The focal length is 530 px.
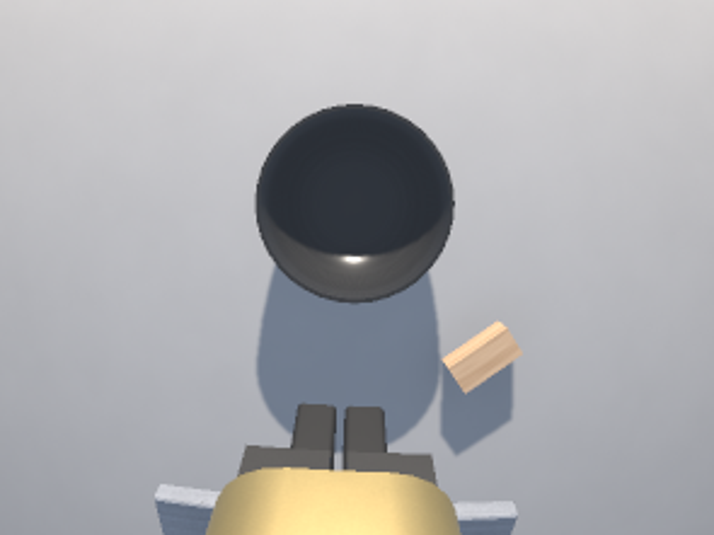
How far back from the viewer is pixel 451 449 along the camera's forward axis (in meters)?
0.43

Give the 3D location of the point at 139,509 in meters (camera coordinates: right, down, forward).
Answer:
(-0.202, 0.229, 0.433)

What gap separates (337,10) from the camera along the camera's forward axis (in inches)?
15.21

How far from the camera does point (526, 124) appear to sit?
0.40 m

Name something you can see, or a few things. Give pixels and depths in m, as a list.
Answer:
- block [482, 357]: 0.396 m
- bowl [354, 204]: 0.401 m

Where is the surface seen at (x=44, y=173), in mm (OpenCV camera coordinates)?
(-268, -79, 395)

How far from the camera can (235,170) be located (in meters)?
0.40

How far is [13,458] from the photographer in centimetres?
42.6

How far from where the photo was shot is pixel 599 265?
41.6 cm

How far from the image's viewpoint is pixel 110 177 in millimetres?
397

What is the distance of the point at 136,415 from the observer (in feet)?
1.38
